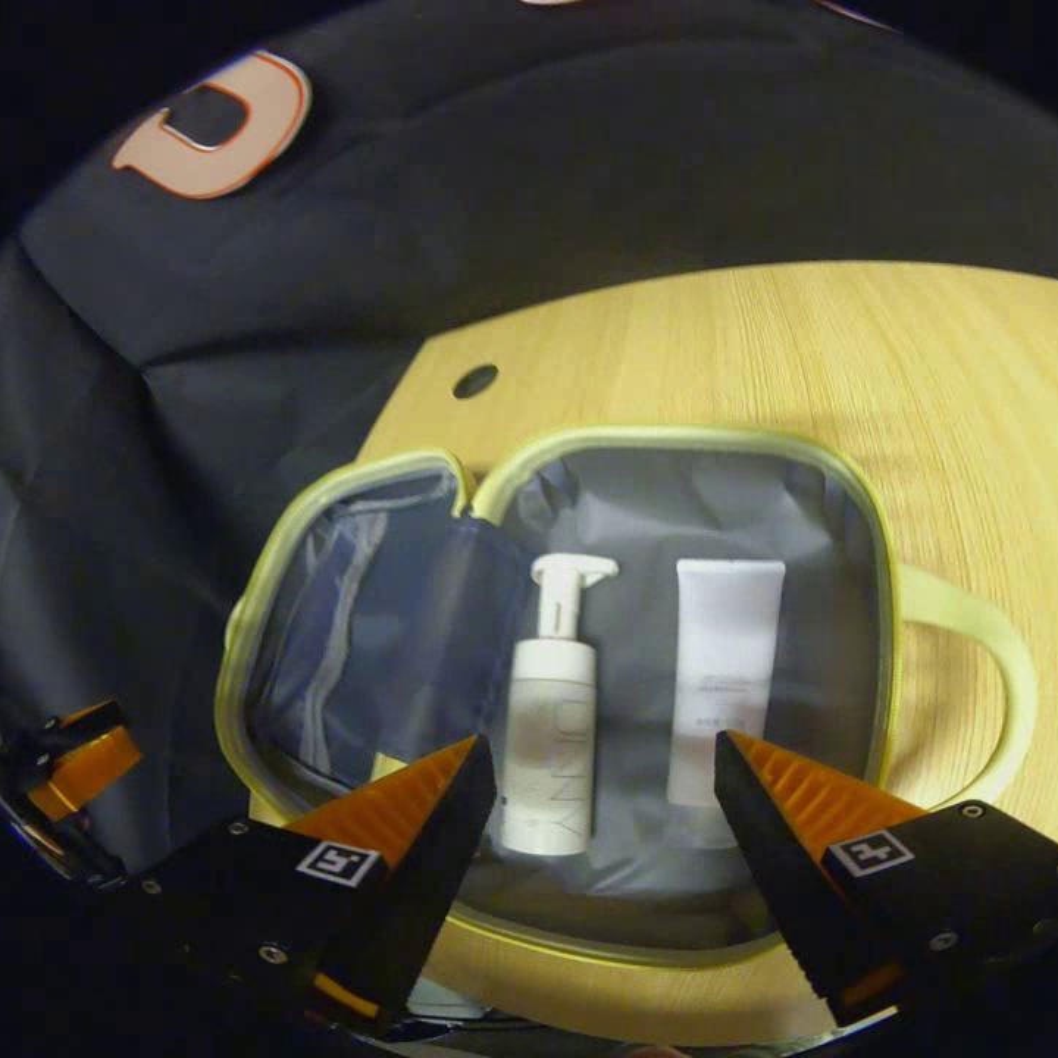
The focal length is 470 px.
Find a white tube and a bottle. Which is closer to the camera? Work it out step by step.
White tube: pixel (726, 592), depth ≈ 23.8 cm
Bottle: pixel (550, 681), depth ≈ 21.4 cm
Compare the depths: 21.4 < 23.8
Answer: bottle
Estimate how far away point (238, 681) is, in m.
0.291
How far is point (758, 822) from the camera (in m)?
0.094
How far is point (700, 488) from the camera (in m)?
0.256
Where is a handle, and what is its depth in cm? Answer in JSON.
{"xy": [935, 604], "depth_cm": 17.9}
